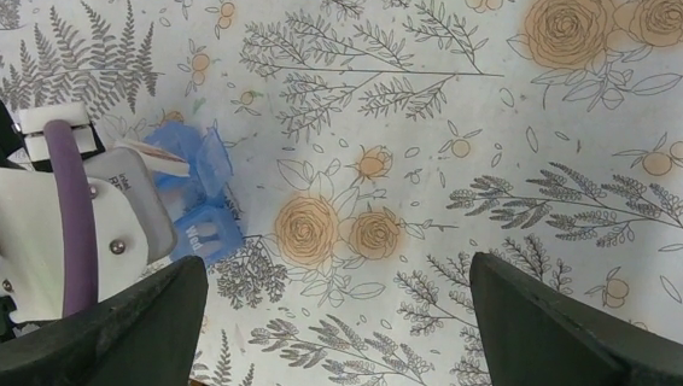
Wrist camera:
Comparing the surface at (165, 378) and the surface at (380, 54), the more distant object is the surface at (380, 54).
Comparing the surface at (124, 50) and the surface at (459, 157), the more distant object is the surface at (124, 50).
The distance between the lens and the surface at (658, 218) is 24cm.
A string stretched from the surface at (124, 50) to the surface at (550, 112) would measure 28cm.
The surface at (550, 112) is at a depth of 25cm.
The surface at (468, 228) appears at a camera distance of 27cm.
